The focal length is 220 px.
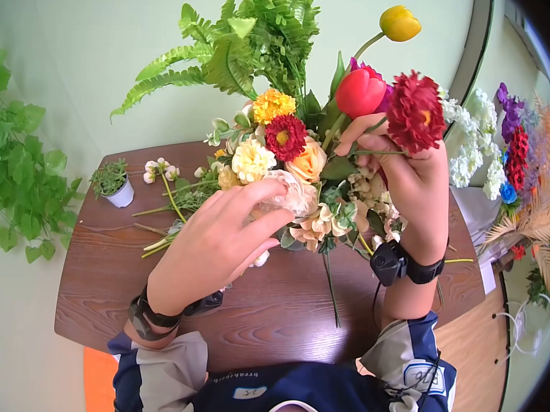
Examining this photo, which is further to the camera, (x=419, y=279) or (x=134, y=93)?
(x=419, y=279)

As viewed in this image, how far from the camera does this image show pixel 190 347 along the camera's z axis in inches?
10.83

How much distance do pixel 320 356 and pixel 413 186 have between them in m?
0.347

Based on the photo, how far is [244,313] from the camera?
36.7 centimetres

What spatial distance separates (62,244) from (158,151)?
455mm

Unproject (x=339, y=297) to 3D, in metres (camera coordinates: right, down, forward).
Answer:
(0.129, 0.176, 0.394)

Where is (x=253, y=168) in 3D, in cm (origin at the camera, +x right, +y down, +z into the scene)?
(-1.9, -3.4, 19.8)

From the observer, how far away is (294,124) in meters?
0.189

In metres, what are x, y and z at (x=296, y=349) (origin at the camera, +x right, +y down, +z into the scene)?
(0.047, 0.259, 0.340)

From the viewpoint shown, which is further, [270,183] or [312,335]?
[312,335]

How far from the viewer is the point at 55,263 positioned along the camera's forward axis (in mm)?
526

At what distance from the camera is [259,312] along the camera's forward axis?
0.372 metres

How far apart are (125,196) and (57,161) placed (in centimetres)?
26.0

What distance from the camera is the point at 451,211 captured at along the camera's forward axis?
1.732ft

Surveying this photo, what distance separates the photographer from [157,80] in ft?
0.523

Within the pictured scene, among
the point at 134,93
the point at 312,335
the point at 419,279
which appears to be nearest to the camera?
the point at 134,93

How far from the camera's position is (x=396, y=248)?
0.223 meters

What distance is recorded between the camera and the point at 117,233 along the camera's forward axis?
434 millimetres

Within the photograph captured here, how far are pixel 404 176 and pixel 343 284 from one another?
31.9 cm

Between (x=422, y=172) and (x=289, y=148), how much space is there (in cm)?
11.5

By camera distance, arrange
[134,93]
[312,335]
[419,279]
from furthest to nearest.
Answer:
[312,335] → [419,279] → [134,93]

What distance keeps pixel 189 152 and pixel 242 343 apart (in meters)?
0.512
